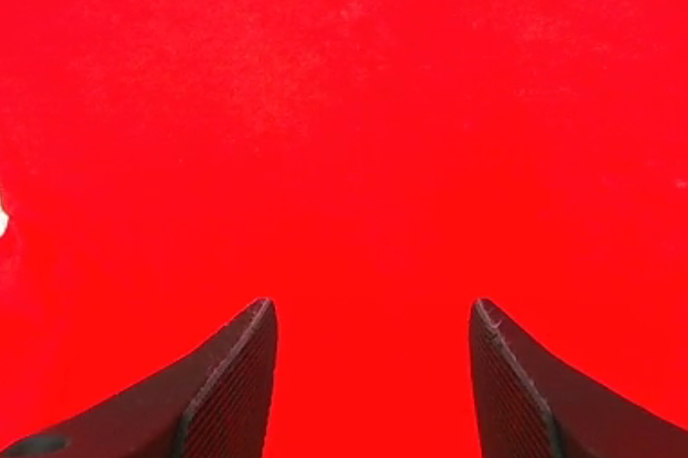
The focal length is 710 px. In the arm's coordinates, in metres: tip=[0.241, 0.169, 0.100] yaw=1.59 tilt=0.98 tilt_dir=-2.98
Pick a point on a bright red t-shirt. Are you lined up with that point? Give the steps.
Bright red t-shirt: at (379, 55)
Spot straight below the gripper: (430, 308)
Error right in the image: about -0.017 m
Error up in the image: about 0.086 m
Image right, in the arm's axes = (cos(yaw), sin(yaw)) = (cos(1.59), sin(1.59)) = (-0.019, 1.000)
Image up, in the arm's axes = (-sin(yaw), cos(yaw)) = (-1.000, -0.019)
Move = error right * image right + error up * image up = -0.017 * (-0.019, 1.000) + 0.086 * (-1.000, -0.019) = (-0.086, -0.019) m
Goal = tip + move = (0.241, 0.169) + (-0.086, -0.019) = (0.155, 0.150) m
Distance to move = sqrt((-0.086)^2 + (-0.019)^2) = 0.088 m
Lined up (within 0.02 m)? 0.088 >= 0.02, so no
